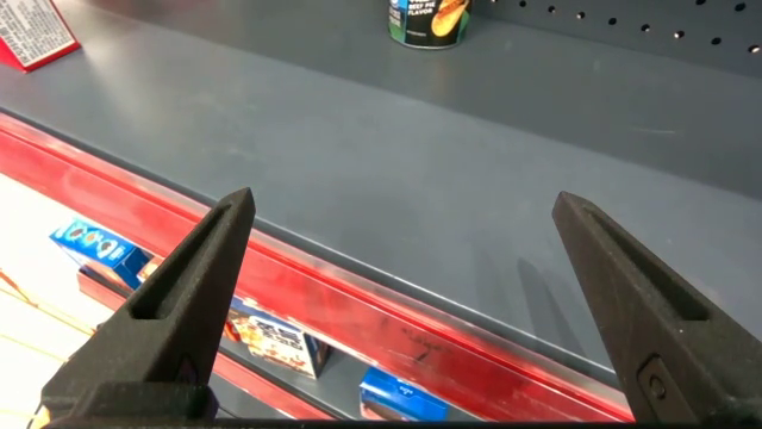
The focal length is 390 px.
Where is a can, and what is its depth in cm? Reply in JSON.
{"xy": [426, 22], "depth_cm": 30.7}
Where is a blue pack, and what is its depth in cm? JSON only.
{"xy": [393, 400], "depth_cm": 42.0}
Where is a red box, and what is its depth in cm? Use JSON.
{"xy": [38, 39], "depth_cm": 28.7}
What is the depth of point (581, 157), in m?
0.240
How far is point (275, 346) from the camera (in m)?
0.500
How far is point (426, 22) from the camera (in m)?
0.307
